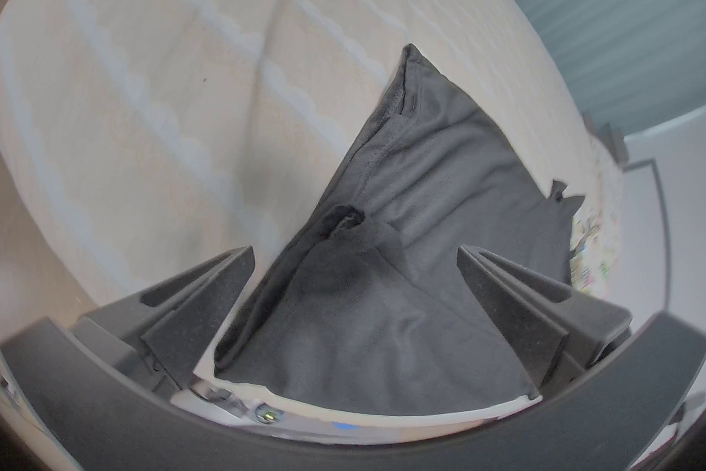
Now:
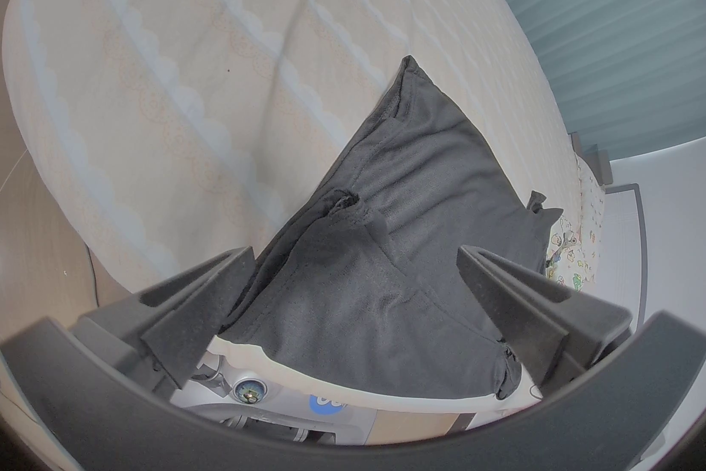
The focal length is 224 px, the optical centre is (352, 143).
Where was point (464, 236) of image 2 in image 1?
[487, 237]
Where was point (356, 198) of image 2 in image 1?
[362, 216]
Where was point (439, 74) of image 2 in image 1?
[444, 62]
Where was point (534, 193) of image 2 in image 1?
[555, 182]
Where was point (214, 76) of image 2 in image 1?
[188, 88]
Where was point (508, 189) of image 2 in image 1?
[529, 180]
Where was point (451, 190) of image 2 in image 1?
[470, 189]
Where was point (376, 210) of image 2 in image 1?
[387, 225]
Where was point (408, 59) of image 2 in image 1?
[410, 47]
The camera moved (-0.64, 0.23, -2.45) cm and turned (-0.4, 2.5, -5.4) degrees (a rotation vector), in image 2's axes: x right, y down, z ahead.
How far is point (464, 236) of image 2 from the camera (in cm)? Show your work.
Same point in image 1: (487, 237)
Lens distortion: too large to triangulate
Depth ≈ 23.7 cm
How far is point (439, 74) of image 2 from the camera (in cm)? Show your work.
Same point in image 1: (444, 62)
Lens distortion: small
With the camera's turn undone = (444, 62) rotated by (0.4, -2.5, 5.4) degrees = (440, 70)
Shift in y = 70 - 74 = -4 px, too small to triangulate
Depth ≈ 28.5 cm
